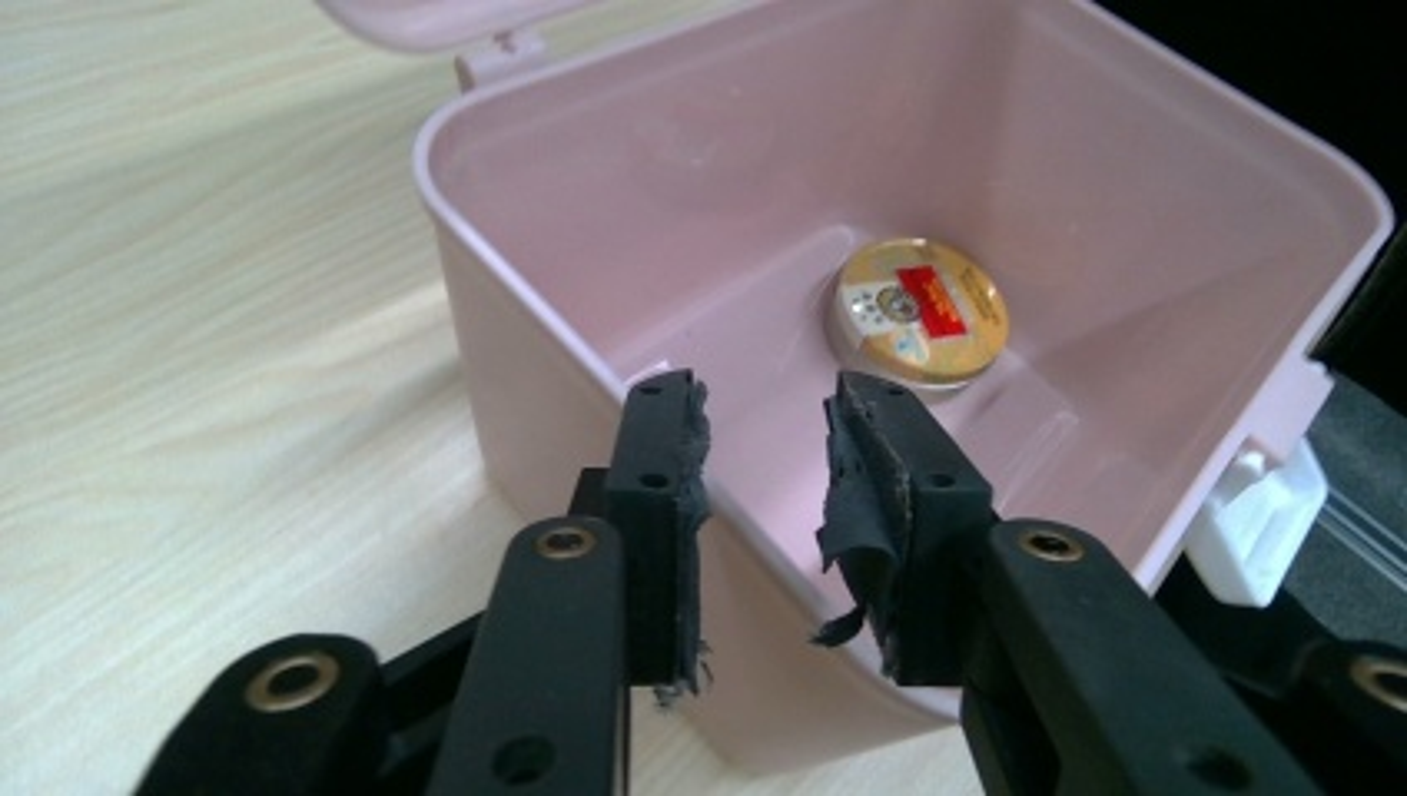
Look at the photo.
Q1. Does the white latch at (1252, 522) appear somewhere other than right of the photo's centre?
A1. no

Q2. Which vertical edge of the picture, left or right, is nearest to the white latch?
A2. right

